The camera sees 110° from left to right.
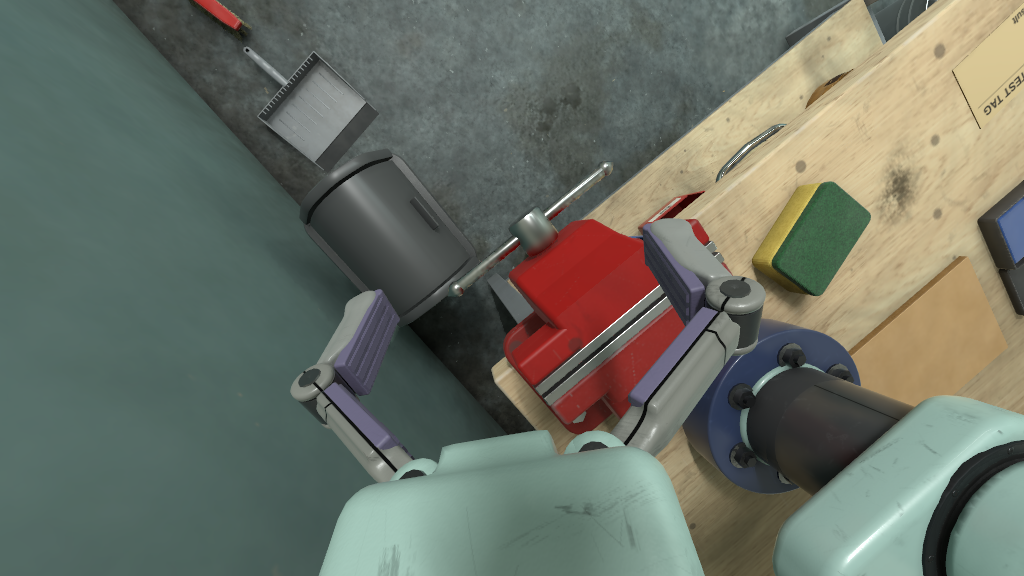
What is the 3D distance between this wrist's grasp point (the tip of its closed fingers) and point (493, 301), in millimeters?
1127

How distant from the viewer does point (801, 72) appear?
104.9cm

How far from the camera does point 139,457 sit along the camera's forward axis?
292 mm

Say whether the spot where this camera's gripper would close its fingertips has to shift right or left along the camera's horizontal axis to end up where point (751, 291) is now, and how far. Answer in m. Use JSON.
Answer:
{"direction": "right", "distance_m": 0.054}

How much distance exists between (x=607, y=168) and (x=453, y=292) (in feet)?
0.501

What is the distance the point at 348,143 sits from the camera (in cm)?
110.8

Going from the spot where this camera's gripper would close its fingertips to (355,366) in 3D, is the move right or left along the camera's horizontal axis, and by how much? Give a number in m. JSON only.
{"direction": "left", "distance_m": 0.046}

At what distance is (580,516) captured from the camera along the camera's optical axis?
0.048 meters

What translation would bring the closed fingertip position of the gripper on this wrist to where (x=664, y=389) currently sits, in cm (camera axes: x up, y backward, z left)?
(-2.5, 6.0, -3.0)

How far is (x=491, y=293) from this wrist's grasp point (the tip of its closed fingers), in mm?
1121

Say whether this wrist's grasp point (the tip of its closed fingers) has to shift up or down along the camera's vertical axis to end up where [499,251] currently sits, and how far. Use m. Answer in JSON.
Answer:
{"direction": "up", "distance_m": 0.023}

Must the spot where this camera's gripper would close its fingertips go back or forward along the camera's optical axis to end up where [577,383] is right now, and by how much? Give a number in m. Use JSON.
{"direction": "forward", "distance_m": 0.095}

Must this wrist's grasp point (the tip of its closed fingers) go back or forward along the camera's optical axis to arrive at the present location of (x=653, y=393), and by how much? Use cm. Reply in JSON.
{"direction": "back", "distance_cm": 6.0}

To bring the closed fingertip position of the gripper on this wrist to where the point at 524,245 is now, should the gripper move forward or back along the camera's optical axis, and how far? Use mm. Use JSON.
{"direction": "forward", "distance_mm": 149}

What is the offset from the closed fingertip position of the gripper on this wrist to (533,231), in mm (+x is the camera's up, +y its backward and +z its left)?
(37, -141, -16)

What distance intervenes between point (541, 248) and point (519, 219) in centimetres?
2.7

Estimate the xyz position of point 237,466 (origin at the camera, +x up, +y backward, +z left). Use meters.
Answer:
(-0.176, -0.358, 0.271)

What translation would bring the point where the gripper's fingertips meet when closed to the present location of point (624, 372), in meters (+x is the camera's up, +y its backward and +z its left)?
(-0.058, -0.097, -0.071)

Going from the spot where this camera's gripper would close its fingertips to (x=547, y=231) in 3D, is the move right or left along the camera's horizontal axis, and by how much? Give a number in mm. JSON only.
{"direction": "right", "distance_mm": 27}
